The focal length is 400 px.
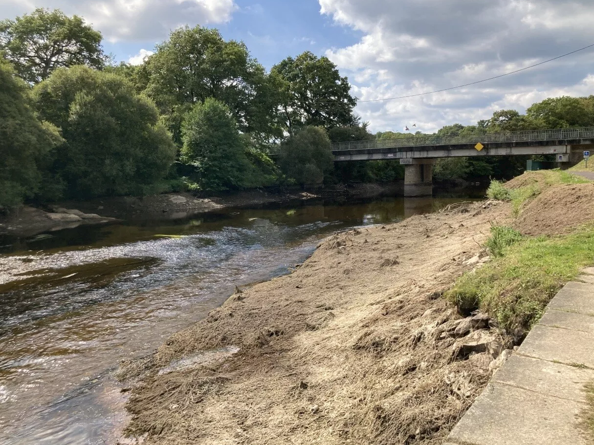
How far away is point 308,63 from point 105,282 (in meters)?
63.5

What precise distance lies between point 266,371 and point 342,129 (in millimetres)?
64159

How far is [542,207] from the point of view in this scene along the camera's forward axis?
1409 centimetres

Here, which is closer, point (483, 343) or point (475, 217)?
point (483, 343)

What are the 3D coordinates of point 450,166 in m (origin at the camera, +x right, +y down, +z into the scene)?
(28.25, -10.39, 74.56)

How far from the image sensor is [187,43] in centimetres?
5303

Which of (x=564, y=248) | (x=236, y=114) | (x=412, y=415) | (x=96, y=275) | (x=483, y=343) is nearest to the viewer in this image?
(x=412, y=415)

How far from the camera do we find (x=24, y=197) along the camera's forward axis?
3199 centimetres

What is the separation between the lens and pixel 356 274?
12.5 meters

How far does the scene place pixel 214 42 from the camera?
54.2m

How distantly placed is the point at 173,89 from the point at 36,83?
15482 millimetres

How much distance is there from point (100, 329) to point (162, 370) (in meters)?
3.68

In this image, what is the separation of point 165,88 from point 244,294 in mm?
48422

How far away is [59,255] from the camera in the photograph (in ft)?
65.7

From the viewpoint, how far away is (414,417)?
431 centimetres

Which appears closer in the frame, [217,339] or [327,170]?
[217,339]

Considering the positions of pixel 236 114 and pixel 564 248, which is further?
pixel 236 114

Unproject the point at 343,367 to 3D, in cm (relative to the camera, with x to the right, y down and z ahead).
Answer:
(72, 224, 624)

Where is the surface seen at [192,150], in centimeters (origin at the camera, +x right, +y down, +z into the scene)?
(-1217, -847, 4725)

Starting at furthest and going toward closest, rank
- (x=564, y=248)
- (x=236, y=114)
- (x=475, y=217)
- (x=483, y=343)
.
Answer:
(x=236, y=114)
(x=475, y=217)
(x=564, y=248)
(x=483, y=343)

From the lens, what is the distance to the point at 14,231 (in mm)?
27688

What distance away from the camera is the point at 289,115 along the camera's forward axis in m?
71.4

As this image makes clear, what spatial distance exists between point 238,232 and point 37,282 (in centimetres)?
1292
